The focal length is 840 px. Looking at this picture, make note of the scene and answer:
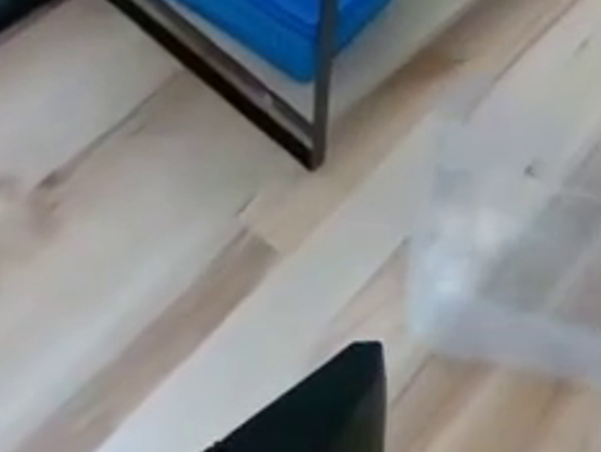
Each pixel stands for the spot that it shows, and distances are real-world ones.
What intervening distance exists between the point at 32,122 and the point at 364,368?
0.453 m

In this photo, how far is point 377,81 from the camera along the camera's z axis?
493mm

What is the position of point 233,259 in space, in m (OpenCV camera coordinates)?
(-0.035, 0.019, 0.481)

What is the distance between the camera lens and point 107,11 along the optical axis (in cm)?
55.8

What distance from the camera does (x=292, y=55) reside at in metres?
0.453

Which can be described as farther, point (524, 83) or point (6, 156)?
point (524, 83)

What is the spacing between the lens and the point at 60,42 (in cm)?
54.3

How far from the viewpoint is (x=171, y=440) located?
1.416ft

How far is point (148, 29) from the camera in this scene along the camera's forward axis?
55.3cm

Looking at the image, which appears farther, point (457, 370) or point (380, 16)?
point (380, 16)

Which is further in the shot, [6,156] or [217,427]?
[6,156]

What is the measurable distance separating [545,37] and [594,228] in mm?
155

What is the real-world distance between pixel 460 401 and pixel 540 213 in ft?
0.443

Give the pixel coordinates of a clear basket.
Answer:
[540,256]

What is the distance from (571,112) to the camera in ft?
1.797

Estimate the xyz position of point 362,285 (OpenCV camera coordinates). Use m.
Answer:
(0.037, 0.034, 0.477)

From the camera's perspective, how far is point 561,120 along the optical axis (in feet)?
1.782

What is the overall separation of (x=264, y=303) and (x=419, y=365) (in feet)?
0.301
